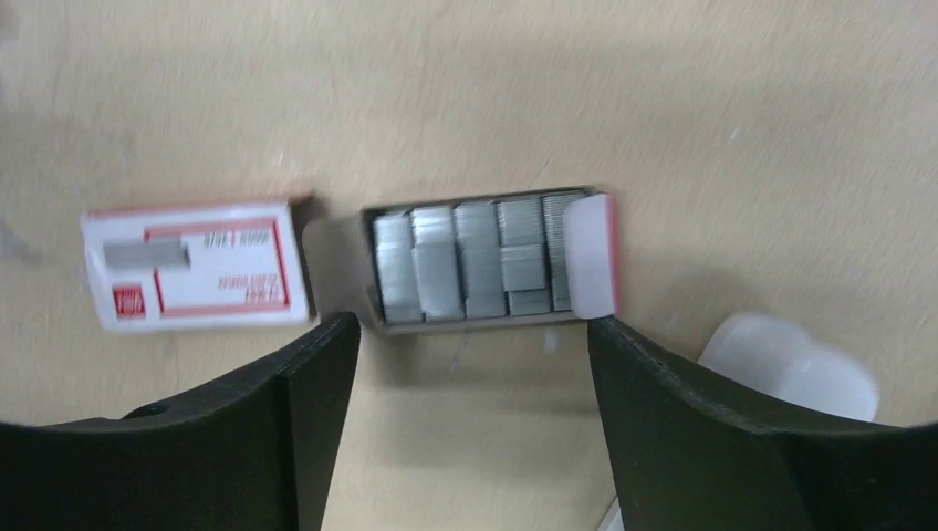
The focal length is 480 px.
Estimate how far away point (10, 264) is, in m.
0.165
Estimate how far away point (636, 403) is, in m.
0.104
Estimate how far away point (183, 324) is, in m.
0.147
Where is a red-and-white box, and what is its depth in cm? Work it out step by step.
Pixel: (194, 266)
Endpoints: (194, 206), (200, 327)
Apparent size = sqrt((200 - 194)^2 + (327 - 206)^2) = 121 px
True size ≈ 3.7 cm
Depth = focal length * true size / apparent size = 480 * 3.7 / 121 = 14.7 cm
